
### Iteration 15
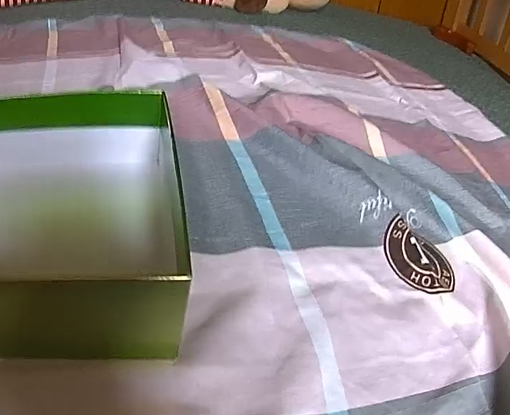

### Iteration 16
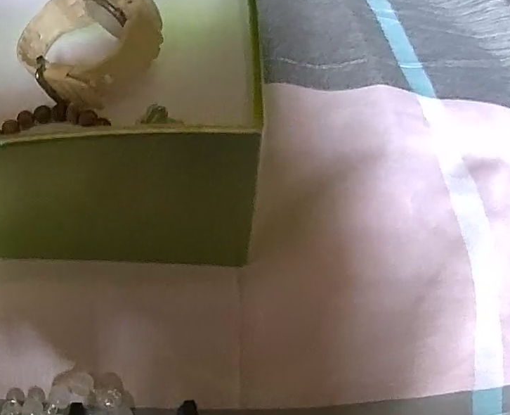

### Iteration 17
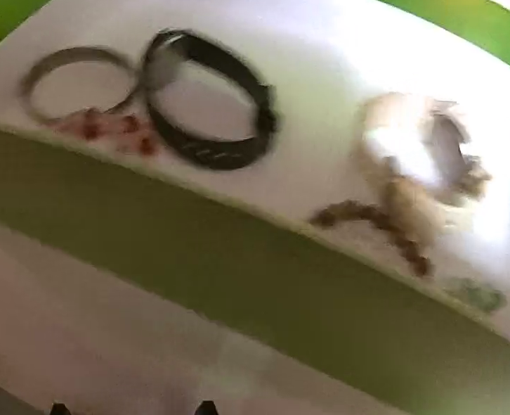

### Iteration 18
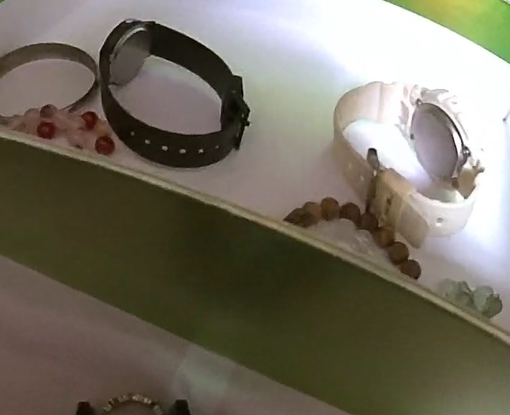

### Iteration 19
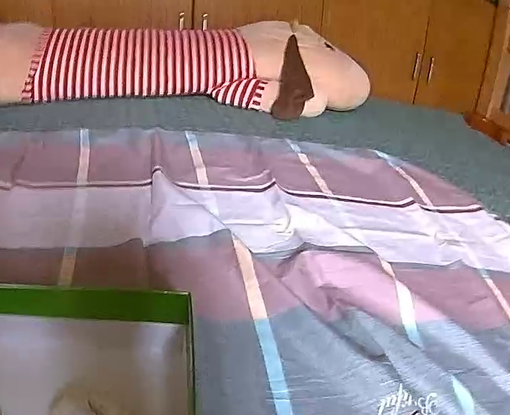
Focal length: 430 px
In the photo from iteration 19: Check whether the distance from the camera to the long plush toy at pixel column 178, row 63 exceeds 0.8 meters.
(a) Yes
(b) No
(a)
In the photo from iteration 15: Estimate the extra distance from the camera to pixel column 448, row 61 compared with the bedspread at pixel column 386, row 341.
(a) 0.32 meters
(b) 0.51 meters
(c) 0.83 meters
(c)
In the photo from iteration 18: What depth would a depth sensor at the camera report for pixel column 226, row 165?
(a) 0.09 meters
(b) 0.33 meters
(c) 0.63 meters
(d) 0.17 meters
(d)
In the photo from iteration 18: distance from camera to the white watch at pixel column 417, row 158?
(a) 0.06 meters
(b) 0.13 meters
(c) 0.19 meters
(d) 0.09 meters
(c)
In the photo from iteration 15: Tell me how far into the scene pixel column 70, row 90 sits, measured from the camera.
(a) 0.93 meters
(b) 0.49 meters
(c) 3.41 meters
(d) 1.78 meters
(b)
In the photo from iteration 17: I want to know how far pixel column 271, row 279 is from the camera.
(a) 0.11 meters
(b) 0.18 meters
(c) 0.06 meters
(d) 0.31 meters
(a)
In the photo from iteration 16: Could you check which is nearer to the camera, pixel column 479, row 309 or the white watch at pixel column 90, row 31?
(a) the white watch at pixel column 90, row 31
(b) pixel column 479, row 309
(b)
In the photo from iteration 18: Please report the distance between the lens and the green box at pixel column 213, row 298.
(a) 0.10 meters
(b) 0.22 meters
(a)
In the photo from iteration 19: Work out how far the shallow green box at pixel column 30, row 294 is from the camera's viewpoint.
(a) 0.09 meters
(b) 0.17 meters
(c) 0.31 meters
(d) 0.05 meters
(c)
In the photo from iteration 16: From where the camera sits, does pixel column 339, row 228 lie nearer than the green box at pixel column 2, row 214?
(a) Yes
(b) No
(b)
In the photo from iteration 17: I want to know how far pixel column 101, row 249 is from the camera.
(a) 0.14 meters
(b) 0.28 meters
(a)
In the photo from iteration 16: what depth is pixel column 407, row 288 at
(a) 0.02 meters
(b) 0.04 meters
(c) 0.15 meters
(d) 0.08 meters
(c)
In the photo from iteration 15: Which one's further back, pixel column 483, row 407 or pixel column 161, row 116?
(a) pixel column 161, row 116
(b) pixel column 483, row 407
(a)
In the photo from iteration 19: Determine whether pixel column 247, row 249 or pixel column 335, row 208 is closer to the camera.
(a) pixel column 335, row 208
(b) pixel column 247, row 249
(b)
